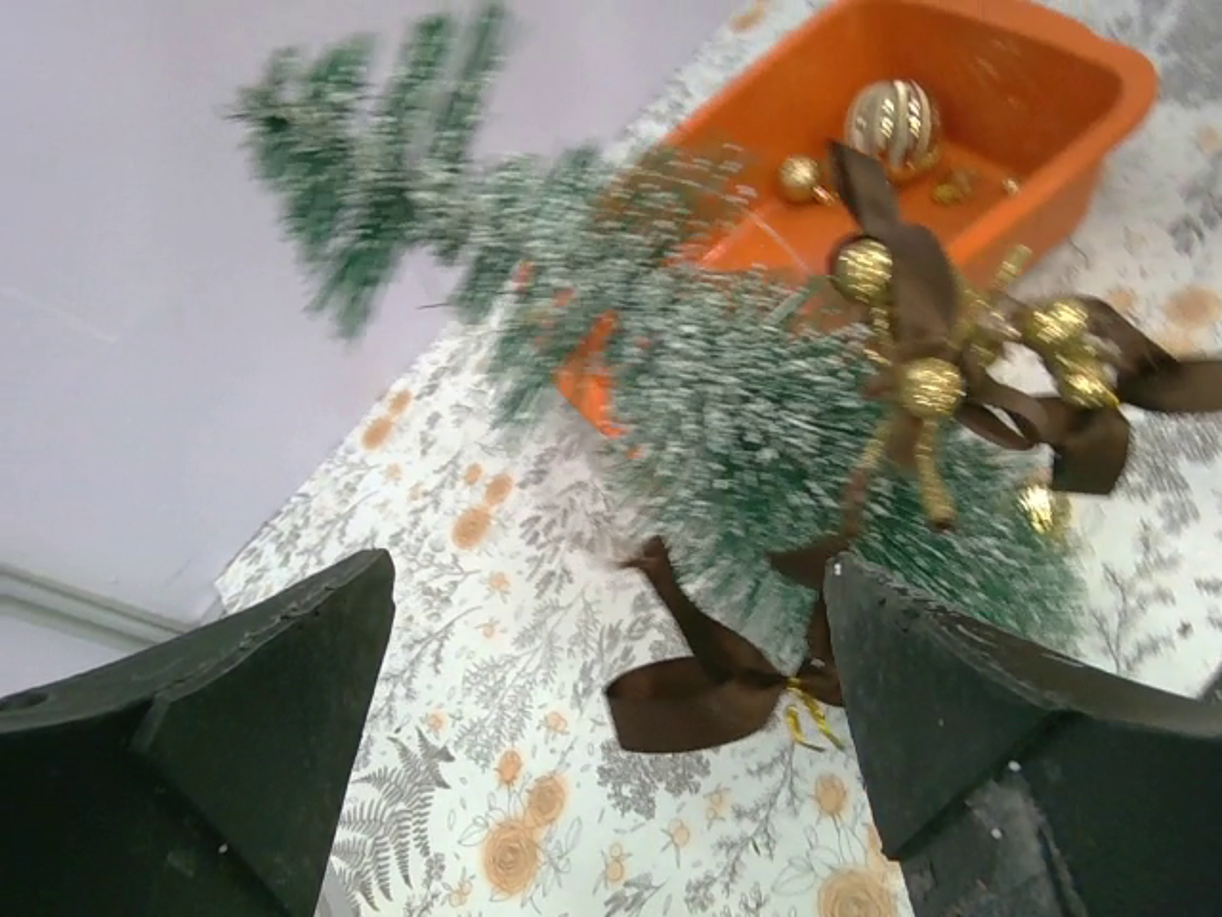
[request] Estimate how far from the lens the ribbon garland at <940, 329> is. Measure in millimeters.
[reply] around 159 millimeters
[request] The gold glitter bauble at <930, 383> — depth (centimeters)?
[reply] around 14.7 centimeters
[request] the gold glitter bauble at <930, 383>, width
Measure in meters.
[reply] around 0.012 meters
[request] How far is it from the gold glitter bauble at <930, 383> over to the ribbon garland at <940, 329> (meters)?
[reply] around 0.019 meters
